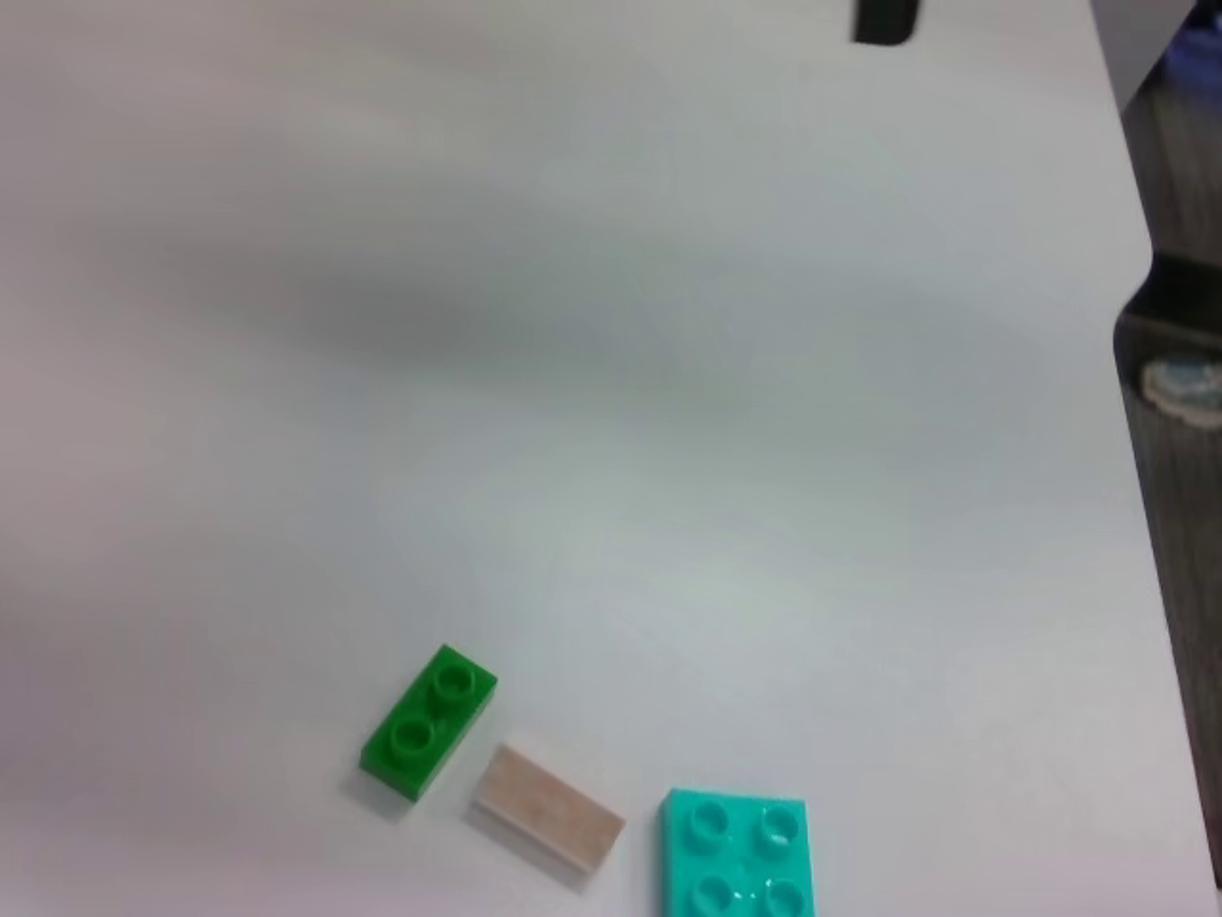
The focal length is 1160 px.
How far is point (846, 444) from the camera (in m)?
0.332
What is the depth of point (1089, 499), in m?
0.338
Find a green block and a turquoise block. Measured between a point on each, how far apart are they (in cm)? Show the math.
Green block: at (430, 719), depth: about 25.3 cm
Turquoise block: at (739, 853), depth: about 24.9 cm
Difference in the image plane: about 7.2 cm
Depth difference = 25.3 - 24.9 = 0.4 cm
Distance = sqrt(difference in the image plane^2 + depth difference^2) = sqrt(7.2^2 + 0.4^2) = 7.2 cm
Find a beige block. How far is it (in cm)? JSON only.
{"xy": [548, 816], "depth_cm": 24.6}
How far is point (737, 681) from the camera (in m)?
0.280
